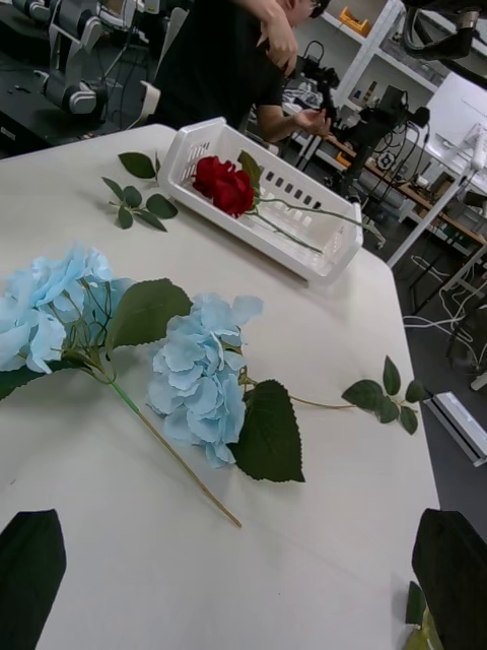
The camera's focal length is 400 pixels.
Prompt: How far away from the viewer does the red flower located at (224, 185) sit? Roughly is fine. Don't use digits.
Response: Thirty inches.

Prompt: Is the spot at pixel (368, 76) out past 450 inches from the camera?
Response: No.

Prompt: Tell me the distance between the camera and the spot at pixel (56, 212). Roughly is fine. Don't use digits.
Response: Twenty-one inches.

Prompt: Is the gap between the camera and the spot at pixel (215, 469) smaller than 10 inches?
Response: No.

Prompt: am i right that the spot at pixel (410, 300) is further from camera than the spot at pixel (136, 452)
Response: Yes.

